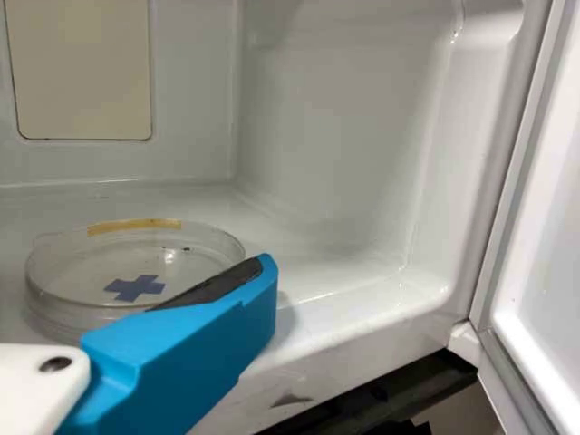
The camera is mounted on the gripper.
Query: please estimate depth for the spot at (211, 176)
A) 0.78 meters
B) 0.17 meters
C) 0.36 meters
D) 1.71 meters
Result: C) 0.36 meters
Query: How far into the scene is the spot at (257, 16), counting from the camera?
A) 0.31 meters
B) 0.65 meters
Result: A) 0.31 meters
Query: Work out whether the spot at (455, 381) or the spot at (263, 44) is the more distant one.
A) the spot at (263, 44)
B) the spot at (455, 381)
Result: A) the spot at (263, 44)
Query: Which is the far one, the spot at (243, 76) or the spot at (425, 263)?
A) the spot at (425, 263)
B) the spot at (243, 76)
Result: B) the spot at (243, 76)
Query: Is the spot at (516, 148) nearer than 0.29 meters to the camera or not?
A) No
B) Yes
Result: B) Yes
